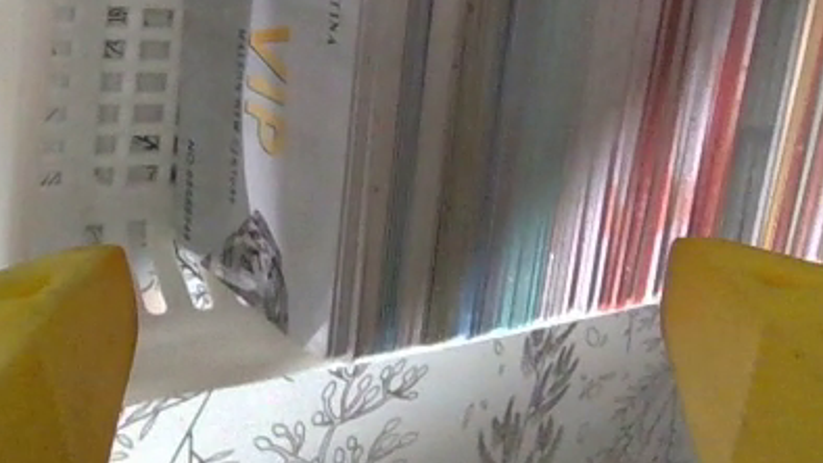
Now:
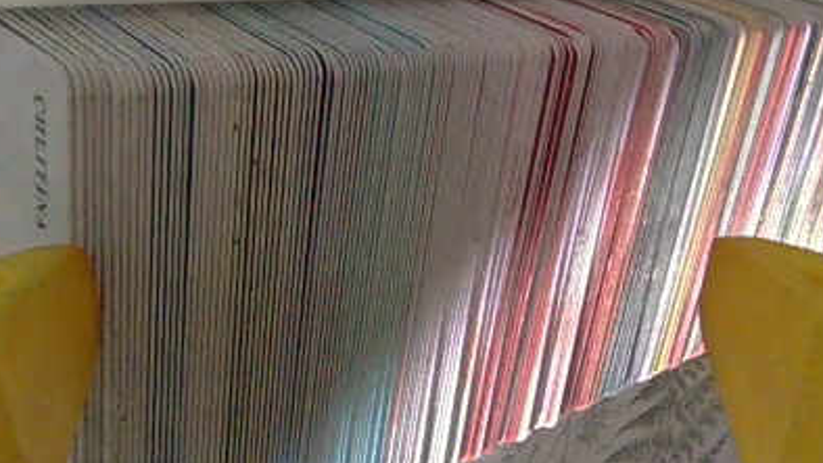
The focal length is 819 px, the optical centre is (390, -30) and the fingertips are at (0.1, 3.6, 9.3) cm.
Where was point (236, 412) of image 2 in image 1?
[446, 202]
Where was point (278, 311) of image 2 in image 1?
[478, 127]
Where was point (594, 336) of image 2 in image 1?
[705, 219]
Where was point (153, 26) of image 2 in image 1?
out of view
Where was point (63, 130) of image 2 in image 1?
out of view
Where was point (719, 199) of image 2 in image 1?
[806, 117]
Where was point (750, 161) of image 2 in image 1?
out of view
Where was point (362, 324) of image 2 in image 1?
[533, 153]
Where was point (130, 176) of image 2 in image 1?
[396, 3]
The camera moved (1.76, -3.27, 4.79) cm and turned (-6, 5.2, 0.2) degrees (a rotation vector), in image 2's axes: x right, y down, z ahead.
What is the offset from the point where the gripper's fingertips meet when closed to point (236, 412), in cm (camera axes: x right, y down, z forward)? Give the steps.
In image 1: (446, 202)
Lens distortion: small
Without the rotation = (446, 202) rotated by (6, -5.2, -0.2) degrees = (372, 111)
Disparity in y = 111 - 412 = -301 px
Pixels from centre = 111 - (-30) = 141 px
Depth = (focal length × move down - pixels from centre × move ahead) / disparity = (819 × (-3.27) - 141 × 4.79) / (-301) = (-2678.13 - 675.39) / (-301) = -3353.52 / (-301) = 11.1 cm
Right of the camera = (x - centre x) × depth / focal length = (236 - 390) × 11.1 / 819 = -2.1 cm
Down from the camera = (y - centre y) × depth / focal length = (412 - (-30)) × 11.1 / 819 = 6.0 cm
From the fingertips = (right, down, depth) - fingertips = (-2.1, 6.0, 11.1) - (0.1, 3.6, 9.3) = (-2.2, 2.4, 1.8) cm
Is that point where the fingertips would close? no
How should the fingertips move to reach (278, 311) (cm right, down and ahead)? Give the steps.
In image 1: (478, 127)
Lens distortion: small
Without the rotation = (478, 127) rotated by (6, -5.2, -0.2) degrees = (403, 39)
Disparity in y = 39 - 311 = -272 px
Pixels from centre = 39 - (-30) = 69 px
Depth = (focal length × move down - pixels from centre × move ahead) / disparity = (819 × (-3.27) - 69 × 4.79) / (-272) = (-2678.13 - 330.51) / (-272) = -3008.64 / (-272) = 11.1 cm
Right of the camera = (x - centre x) × depth / focal length = (278 - 390) × 11.1 / 819 = -1.5 cm
Down from the camera = (y - centre y) × depth / focal length = (311 - (-30)) × 11.1 / 819 = 4.6 cm
From the fingertips = (right, down, depth) - fingertips = (-1.5, 4.6, 11.1) - (0.1, 3.6, 9.3) = (-1.6, 1.0, 1.8) cm
Is that point where the fingertips would close? maybe
